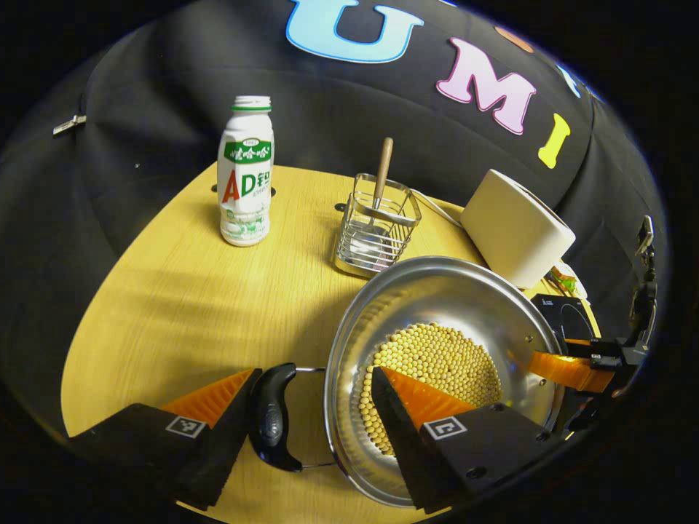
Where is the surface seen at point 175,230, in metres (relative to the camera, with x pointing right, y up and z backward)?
(-0.230, 0.050, -0.251)

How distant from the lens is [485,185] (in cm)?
41.7

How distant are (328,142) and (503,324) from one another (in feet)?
1.89

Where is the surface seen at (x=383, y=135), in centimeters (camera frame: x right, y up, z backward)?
(9.7, 37.5, -52.8)

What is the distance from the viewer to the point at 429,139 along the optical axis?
544 mm

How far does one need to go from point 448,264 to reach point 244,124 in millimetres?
258

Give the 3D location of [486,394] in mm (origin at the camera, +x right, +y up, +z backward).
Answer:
(165, -170, -193)

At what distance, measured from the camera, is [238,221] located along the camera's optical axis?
23.8 centimetres

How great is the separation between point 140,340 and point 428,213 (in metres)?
0.55

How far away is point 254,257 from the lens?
26.0 cm

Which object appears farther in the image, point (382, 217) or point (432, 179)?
point (432, 179)

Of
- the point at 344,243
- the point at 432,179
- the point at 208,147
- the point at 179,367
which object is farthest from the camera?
the point at 432,179

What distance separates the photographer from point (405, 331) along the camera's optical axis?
235 mm

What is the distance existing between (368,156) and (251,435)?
0.66m

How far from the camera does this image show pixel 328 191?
43.6 centimetres

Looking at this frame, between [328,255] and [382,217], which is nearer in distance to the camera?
[382,217]

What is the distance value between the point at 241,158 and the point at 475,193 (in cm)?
47.0

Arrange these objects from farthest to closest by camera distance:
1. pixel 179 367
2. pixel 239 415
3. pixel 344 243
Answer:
pixel 344 243 > pixel 179 367 > pixel 239 415

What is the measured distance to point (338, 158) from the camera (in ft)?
1.87

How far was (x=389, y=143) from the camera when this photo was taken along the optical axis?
279 mm

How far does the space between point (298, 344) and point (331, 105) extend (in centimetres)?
57.0

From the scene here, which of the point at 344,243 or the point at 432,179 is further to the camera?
the point at 432,179

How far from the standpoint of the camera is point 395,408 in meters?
0.09
